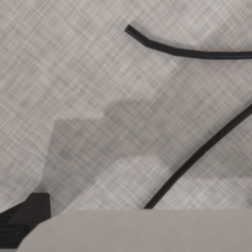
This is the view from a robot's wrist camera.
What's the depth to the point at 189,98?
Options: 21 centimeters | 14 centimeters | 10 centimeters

14 centimeters

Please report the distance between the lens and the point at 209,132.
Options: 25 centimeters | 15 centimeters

15 centimeters

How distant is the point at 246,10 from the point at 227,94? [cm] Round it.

4 centimeters

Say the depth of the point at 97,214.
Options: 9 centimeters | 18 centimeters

9 centimeters

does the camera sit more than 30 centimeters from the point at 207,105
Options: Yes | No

No

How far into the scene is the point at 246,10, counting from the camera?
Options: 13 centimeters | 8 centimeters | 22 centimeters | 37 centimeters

13 centimeters

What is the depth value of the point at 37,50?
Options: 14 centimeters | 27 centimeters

14 centimeters

